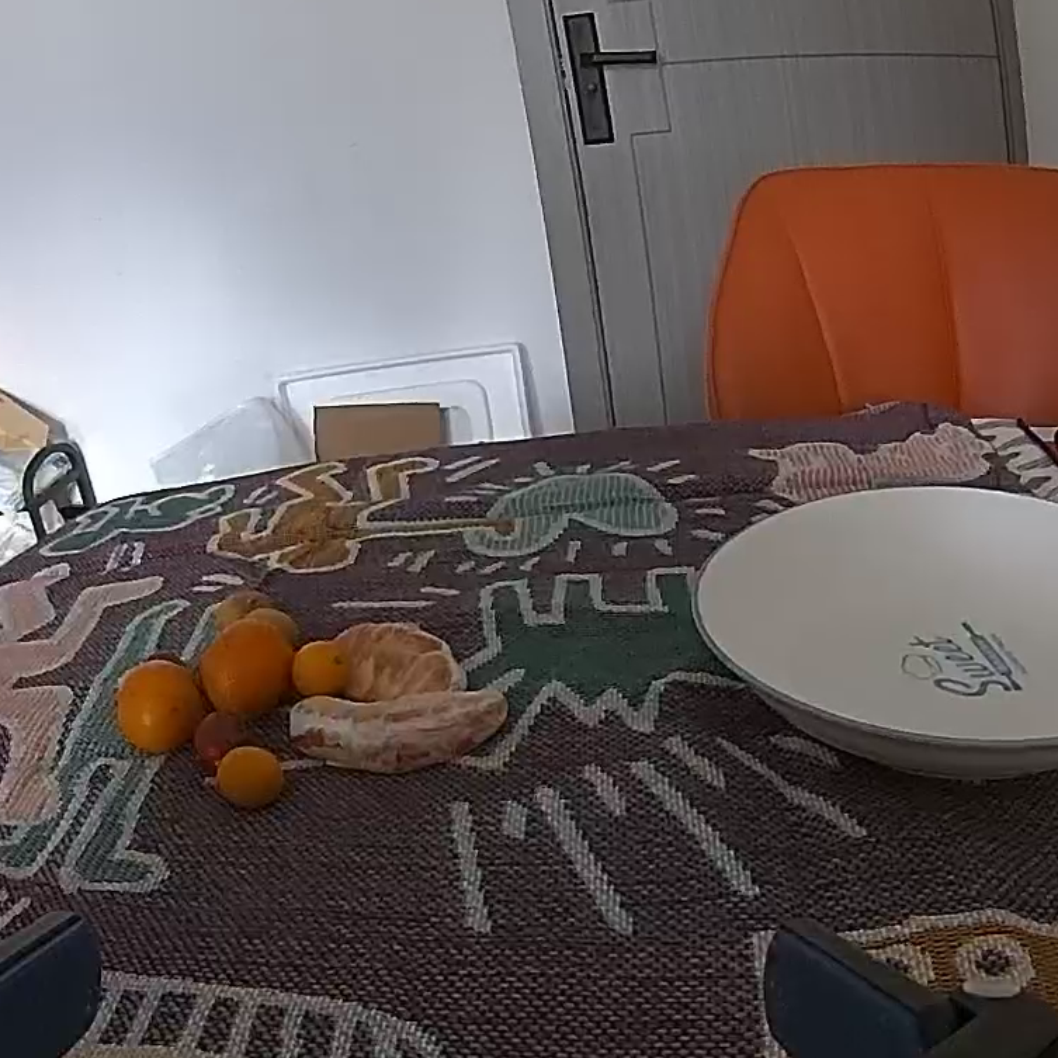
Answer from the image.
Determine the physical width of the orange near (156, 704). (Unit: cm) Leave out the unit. 3.9
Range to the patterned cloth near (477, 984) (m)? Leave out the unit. 0.295
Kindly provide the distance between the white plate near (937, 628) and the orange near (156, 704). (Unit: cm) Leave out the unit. 33.1
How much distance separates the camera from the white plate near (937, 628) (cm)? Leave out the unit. 40.5
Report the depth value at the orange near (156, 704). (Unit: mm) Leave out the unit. 429
